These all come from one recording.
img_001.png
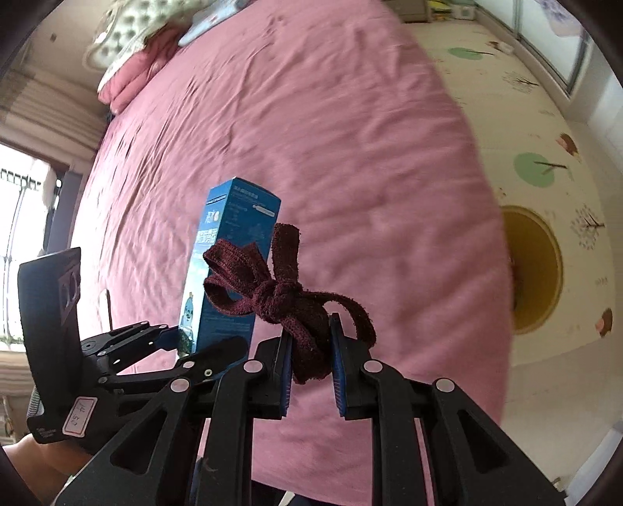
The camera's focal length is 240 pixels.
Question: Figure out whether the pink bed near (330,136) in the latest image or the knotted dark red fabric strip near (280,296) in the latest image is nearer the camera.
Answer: the knotted dark red fabric strip

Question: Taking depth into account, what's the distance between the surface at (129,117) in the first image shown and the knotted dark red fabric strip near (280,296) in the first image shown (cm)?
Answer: 150.5 centimetres

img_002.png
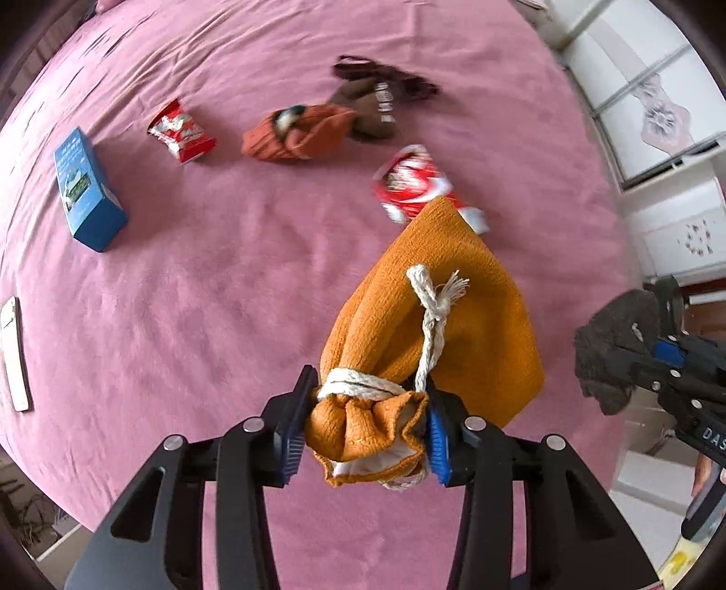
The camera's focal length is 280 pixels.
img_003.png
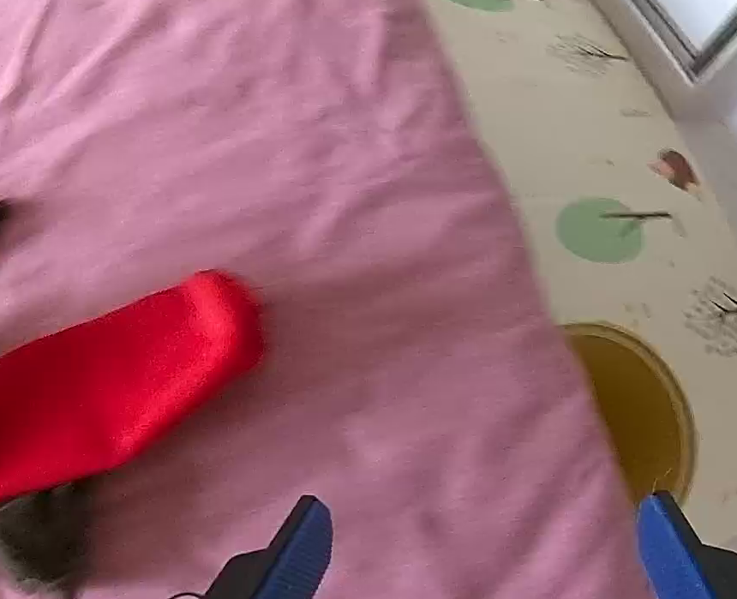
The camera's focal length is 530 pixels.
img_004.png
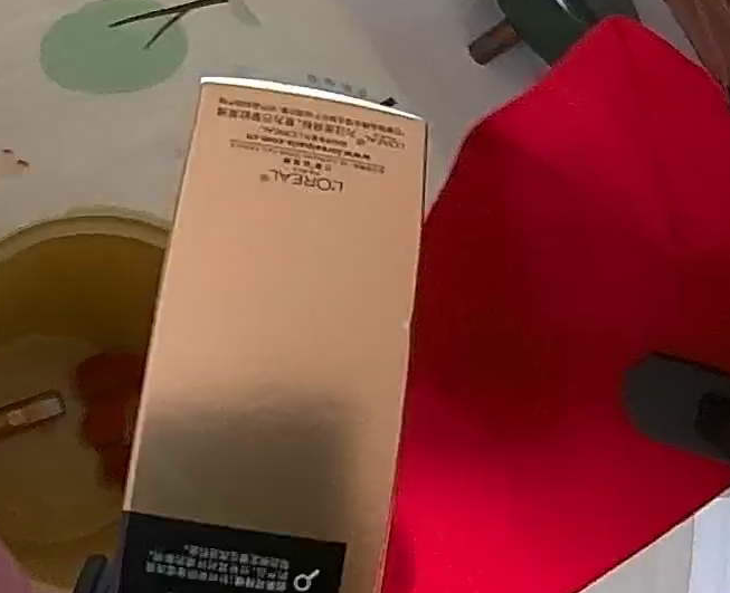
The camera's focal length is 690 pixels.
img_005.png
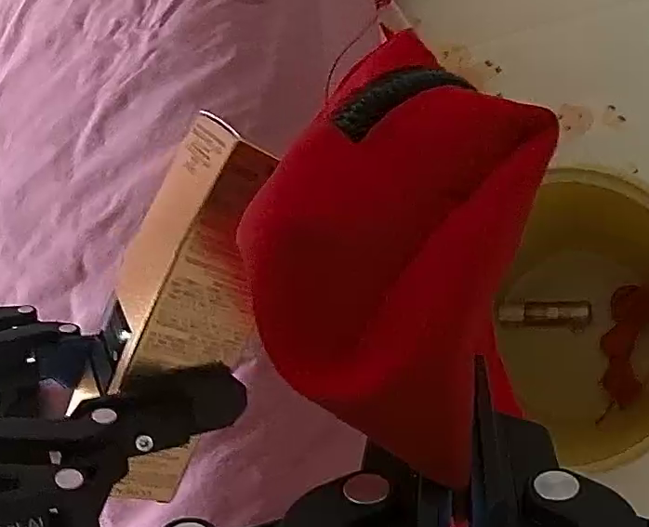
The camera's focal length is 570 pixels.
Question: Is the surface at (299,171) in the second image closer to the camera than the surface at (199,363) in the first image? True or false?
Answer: false

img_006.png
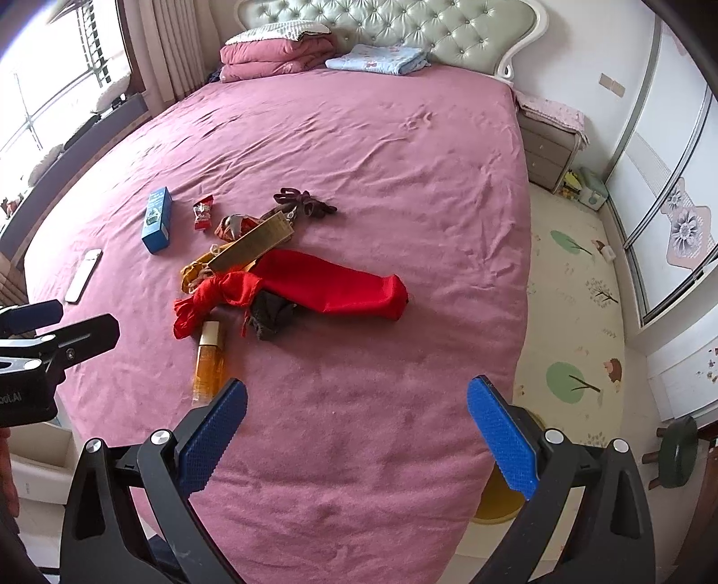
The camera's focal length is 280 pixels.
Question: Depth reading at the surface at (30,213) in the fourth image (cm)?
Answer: 69.0 centimetres

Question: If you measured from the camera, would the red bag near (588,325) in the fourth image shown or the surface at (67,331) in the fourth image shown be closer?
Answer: the red bag near (588,325) in the fourth image shown

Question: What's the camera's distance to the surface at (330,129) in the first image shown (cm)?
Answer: 29.1 centimetres

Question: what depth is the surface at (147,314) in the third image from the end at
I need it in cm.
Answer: 59.9 centimetres

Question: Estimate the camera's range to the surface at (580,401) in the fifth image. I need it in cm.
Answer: 65.7 centimetres

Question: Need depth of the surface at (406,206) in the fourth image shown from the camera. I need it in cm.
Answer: 9.8 centimetres

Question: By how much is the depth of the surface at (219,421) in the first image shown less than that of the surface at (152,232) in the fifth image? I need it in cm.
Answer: 11.4 centimetres

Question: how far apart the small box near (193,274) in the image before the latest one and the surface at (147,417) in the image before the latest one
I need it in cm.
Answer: 4.2 centimetres

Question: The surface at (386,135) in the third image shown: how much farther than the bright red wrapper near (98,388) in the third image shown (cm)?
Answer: 11.2 centimetres

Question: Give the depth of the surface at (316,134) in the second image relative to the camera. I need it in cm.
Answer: 16.4 centimetres

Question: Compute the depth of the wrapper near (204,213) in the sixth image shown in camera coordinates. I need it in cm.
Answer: 44.5 centimetres

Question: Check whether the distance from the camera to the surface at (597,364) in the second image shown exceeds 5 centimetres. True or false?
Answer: true

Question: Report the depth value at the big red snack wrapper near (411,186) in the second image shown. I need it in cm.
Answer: 18.4 centimetres

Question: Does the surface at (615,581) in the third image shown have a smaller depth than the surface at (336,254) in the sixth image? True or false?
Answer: true

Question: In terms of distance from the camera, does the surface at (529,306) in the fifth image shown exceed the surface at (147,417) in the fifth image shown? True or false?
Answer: true

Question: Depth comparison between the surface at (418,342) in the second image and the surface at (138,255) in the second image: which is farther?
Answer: the surface at (138,255) in the second image

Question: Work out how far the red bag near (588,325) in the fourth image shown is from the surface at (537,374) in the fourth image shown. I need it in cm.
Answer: 1.7 centimetres

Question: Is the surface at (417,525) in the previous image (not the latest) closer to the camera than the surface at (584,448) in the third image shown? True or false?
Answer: true

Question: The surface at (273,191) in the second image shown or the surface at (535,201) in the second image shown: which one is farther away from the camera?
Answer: the surface at (535,201) in the second image shown

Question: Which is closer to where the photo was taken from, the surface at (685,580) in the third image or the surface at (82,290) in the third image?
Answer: the surface at (685,580) in the third image

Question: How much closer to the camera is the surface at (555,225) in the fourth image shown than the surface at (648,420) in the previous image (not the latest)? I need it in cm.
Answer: 33.3 centimetres

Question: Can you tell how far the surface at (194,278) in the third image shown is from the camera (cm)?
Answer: 24.4 centimetres

